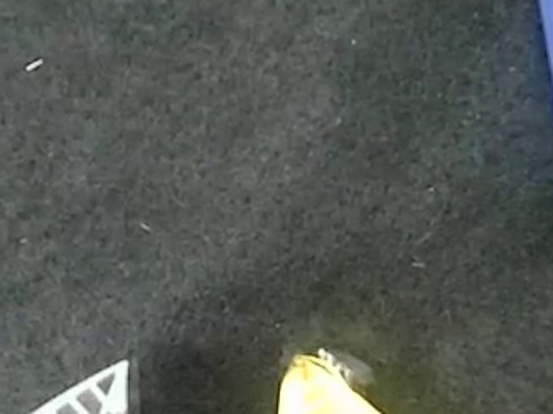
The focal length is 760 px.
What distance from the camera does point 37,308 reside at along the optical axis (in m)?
0.13

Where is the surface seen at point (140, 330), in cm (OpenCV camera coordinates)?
(-2.3, 2.1, 13.0)

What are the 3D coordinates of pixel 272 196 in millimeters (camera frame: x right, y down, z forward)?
(-1, -2, 134)

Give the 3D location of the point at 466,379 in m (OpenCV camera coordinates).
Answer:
(0.032, 0.029, 0.134)

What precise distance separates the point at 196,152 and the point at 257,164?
1.1 centimetres

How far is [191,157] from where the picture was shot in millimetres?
133

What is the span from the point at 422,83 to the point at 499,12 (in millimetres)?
17

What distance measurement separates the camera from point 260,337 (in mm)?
132

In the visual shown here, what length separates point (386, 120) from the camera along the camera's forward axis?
0.14 meters

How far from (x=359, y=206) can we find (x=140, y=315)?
42mm

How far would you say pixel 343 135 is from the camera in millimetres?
136

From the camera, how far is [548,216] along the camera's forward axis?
137 mm

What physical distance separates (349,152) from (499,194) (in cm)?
2.6

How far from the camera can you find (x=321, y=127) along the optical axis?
13.6cm

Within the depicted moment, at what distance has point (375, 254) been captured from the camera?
0.13m

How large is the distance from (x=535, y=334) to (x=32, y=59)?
3.86 inches

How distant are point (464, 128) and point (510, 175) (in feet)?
0.04

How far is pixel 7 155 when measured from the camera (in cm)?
13.1
